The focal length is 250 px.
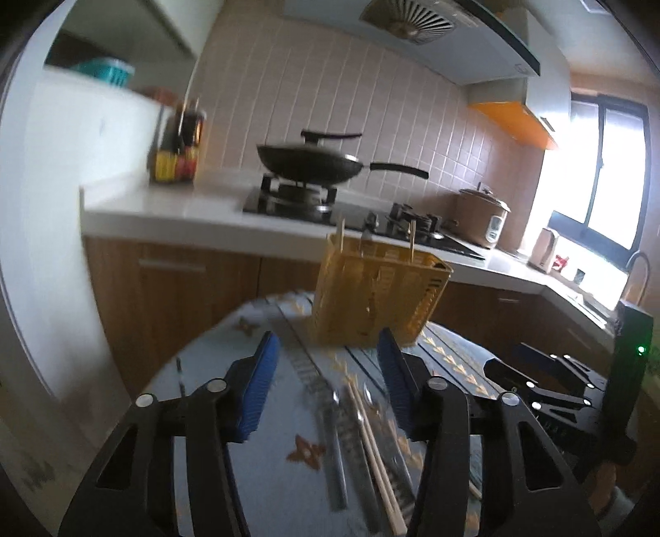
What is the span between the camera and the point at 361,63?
77.8cm

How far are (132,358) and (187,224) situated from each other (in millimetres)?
409

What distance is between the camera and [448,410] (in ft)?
0.199

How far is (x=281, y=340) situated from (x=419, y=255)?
25.2 cm

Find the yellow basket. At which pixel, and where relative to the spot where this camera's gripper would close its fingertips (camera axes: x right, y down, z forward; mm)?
[378,298], offset (65, -3, 207)

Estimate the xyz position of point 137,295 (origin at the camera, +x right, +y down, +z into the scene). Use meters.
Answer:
(-0.398, 0.045, 0.417)

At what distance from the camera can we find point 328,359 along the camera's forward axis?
33.4cm

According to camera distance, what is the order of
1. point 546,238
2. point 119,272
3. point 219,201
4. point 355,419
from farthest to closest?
1. point 546,238
2. point 219,201
3. point 119,272
4. point 355,419

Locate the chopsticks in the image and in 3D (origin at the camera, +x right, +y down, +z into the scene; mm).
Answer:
(373, 446), at (46, 181, 220)

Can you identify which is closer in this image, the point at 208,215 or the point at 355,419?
the point at 355,419

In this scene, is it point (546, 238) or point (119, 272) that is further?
point (546, 238)

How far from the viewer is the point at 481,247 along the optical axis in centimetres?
101.5

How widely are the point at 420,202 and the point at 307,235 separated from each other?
87.7 centimetres

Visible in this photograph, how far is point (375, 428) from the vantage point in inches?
9.64

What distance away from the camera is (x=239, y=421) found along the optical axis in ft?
0.208

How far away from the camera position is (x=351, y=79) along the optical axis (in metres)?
0.808

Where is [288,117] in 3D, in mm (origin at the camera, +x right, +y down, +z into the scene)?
(-156, -600, 832)

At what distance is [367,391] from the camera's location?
0.294 metres

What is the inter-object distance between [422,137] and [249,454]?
4.035ft
